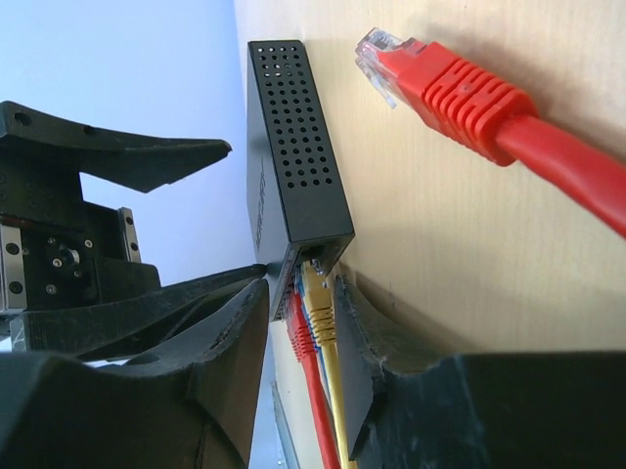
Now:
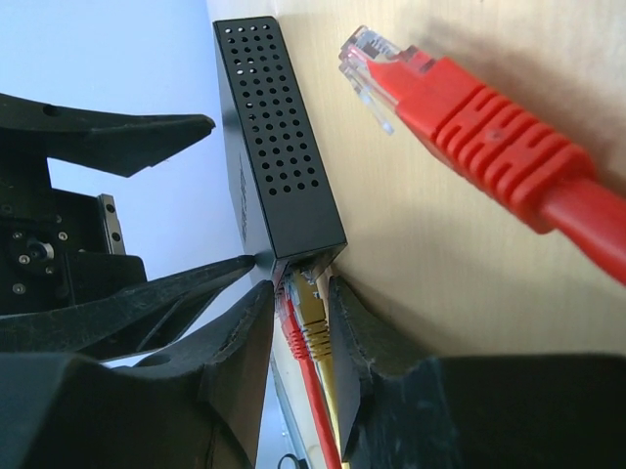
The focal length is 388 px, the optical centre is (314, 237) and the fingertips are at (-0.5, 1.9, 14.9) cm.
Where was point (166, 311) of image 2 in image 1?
[187, 311]
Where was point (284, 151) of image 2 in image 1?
[303, 152]
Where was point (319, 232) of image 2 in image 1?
[330, 221]
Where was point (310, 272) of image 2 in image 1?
[320, 264]
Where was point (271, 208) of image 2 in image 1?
[288, 199]
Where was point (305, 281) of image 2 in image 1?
[314, 271]
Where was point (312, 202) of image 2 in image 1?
[325, 196]
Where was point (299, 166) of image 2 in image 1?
[316, 165]
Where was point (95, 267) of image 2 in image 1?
[116, 272]
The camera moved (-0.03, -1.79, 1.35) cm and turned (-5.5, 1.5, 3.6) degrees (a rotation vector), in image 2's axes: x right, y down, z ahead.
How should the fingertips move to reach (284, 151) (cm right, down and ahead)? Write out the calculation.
Same point in image 1: (303, 152)
Lens distortion: small
With the camera's turn undone = (303, 152) rotated by (5.5, -1.5, -3.6) degrees = (286, 113)
Shift in y = 113 - 151 = -38 px
Pixels from centre = 113 - 237 = -124 px
Depth = (focal length * move down - pixels from centre * move ahead) / shift = (388 * (-1.79) - (-124) * 1.35) / (-38) = (-694.52 - (-167.4)) / (-38) = -527.12 / (-38) = 13.9 cm
Right of the camera = (x - centre x) * depth / focal length = (284 - 314) * 13.9 / 388 = -1.1 cm
Down from the camera = (y - centre y) * depth / focal length = (151 - 237) * 13.9 / 388 = -3.1 cm
From the fingertips = (right, down, depth) - fingertips = (-1.1, -3.1, 13.9) - (-0.5, 1.9, 14.9) = (-0.6, -5.0, -1.0) cm
Between the fingers? no
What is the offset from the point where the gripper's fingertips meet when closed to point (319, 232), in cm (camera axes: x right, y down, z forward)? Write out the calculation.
Same point in image 1: (330, 221)
Lens distortion: small
With the camera's turn undone = (330, 221) rotated by (5.5, -1.5, -3.6) degrees = (318, 183)
Shift in y = 183 - 232 = -49 px
Pixels from centre = 183 - 237 = -54 px
Depth = (focal length * move down - pixels from centre * move ahead) / shift = (388 * (-1.79) - (-54) * 1.35) / (-49) = (-694.52 - (-72.9)) / (-49) = -621.62 / (-49) = 12.7 cm
Right of the camera = (x - centre x) * depth / focal length = (319 - 314) * 12.7 / 388 = 0.2 cm
Down from the camera = (y - centre y) * depth / focal length = (232 - 237) * 12.7 / 388 = -0.2 cm
From the fingertips = (right, down, depth) - fingertips = (0.2, -0.2, 12.7) - (-0.5, 1.9, 14.9) = (0.7, -2.1, -2.2) cm
Between the fingers? no
